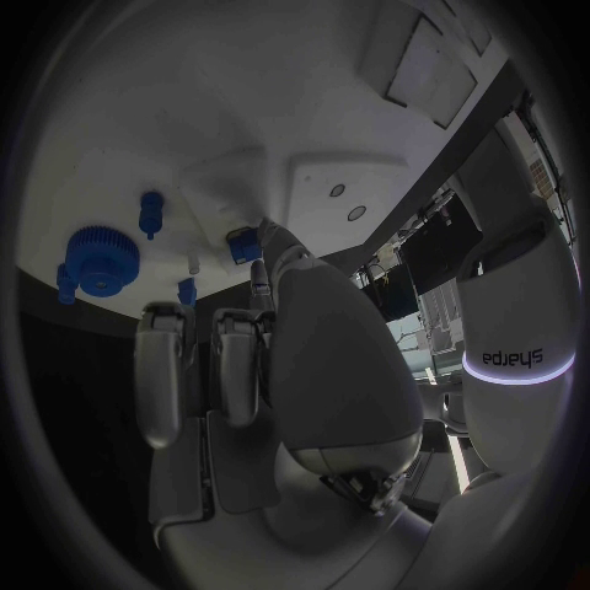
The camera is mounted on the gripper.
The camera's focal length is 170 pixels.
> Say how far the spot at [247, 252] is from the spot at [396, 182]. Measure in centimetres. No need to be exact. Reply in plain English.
Roughly 15 centimeters.
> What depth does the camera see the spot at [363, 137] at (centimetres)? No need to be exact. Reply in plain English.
9 centimeters.
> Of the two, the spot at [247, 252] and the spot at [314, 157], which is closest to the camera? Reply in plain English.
I'd say the spot at [314, 157].
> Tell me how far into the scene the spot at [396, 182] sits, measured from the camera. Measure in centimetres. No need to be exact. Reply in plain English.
I'd say 13 centimeters.
